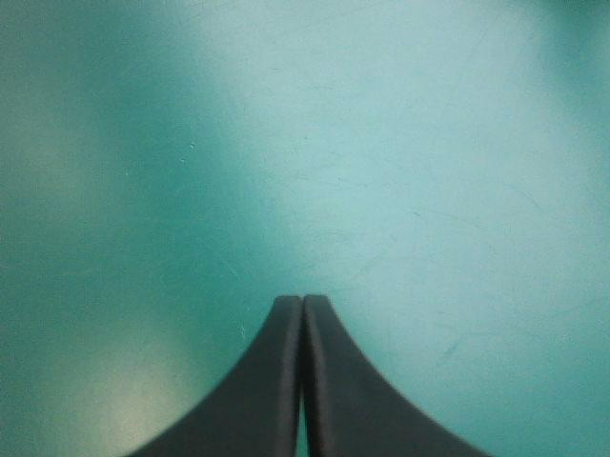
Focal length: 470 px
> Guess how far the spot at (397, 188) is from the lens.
Approximately 0.347 metres.
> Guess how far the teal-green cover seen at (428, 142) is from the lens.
Approximately 0.353 metres.
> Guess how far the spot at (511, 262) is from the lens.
Approximately 0.330 metres.
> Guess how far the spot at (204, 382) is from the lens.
Approximately 0.326 metres.
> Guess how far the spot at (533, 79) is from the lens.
Approximately 0.359 metres.
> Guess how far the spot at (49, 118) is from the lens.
Approximately 0.378 metres.
